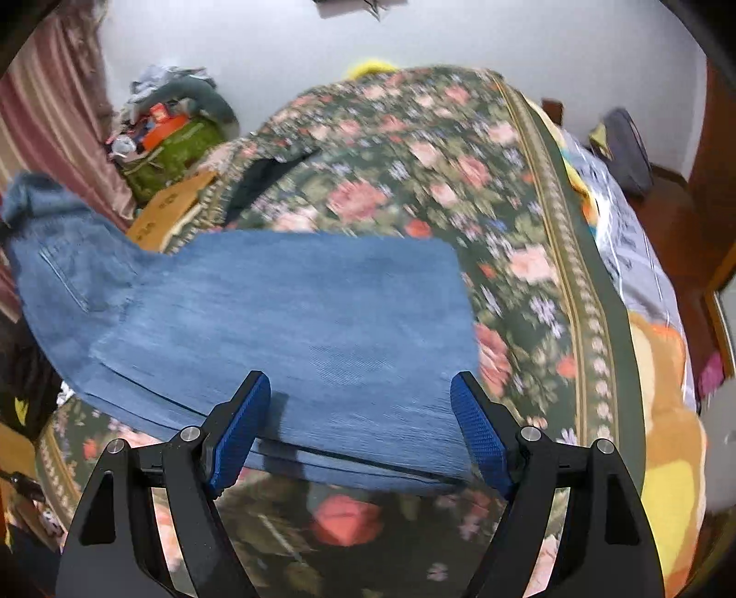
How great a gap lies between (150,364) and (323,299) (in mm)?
121

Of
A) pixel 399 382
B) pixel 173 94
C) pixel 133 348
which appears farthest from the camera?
pixel 173 94

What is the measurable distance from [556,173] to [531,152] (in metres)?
0.056

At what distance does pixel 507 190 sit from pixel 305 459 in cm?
38.1

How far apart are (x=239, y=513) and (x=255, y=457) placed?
30mm

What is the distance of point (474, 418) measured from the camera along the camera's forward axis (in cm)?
8.8

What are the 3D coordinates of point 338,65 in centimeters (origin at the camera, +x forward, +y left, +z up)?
(104.8, 10.6, 119.8)

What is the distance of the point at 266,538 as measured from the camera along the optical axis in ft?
0.285

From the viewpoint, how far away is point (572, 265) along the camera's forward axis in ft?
0.774

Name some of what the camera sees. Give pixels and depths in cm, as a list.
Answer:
- faded blue denim pants [285, 322]: 15.8 cm

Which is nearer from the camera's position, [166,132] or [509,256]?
[509,256]

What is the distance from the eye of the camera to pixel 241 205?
1.598ft

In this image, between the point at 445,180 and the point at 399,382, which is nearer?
the point at 399,382

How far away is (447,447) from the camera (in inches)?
4.07

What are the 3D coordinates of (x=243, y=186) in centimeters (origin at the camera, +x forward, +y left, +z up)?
(50.4, 23.3, 23.7)

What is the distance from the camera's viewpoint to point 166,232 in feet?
1.925

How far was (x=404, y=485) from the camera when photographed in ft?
0.338

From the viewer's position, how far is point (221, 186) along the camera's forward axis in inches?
21.53
